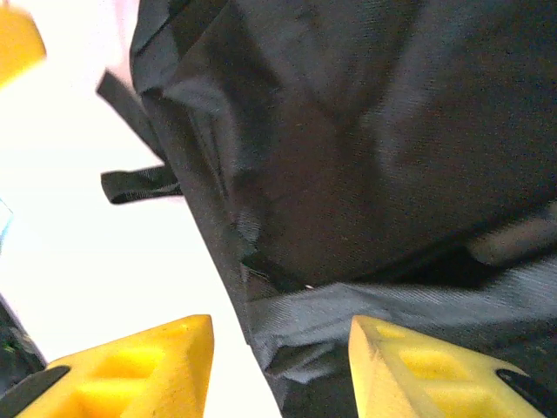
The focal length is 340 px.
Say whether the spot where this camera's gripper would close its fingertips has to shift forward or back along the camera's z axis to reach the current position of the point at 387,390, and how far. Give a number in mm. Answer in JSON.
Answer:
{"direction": "back", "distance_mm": 30}

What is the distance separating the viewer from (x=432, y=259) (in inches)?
5.34

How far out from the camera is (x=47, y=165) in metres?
0.372

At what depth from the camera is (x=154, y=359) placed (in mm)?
71

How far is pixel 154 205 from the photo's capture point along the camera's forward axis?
0.951ft

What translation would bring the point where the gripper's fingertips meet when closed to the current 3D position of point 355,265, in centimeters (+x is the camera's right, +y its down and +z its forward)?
(3.4, -0.9, 5.7)

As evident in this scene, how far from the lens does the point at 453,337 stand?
5.21 inches

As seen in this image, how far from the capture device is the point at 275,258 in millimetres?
169

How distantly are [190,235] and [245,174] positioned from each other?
0.122 m

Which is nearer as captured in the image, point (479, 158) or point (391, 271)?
point (479, 158)

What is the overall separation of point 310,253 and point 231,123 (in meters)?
0.073

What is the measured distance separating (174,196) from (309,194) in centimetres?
14.6

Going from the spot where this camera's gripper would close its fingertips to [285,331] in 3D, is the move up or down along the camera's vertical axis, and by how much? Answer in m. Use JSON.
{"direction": "down", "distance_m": 0.024}

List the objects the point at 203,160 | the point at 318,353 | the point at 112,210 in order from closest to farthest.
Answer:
the point at 318,353, the point at 203,160, the point at 112,210

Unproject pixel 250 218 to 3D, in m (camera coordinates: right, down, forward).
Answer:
(-0.013, 0.005, 0.169)

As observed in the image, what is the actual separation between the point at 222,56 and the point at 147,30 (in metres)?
0.076

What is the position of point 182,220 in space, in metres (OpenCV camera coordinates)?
(-0.075, 0.011, 0.275)

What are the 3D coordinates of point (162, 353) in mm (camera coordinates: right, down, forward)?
(-23, 30, 70)

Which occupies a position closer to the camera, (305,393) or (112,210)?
(305,393)

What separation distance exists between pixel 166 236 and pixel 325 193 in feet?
0.563

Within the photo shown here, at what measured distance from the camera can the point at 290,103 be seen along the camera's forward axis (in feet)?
0.548

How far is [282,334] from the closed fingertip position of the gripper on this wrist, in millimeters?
73

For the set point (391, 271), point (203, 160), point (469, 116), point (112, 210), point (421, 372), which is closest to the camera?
point (421, 372)

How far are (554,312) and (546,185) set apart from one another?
0.140 feet

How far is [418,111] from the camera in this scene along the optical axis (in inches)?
5.05

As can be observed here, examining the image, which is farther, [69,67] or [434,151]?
[69,67]

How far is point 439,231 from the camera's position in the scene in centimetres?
13.2
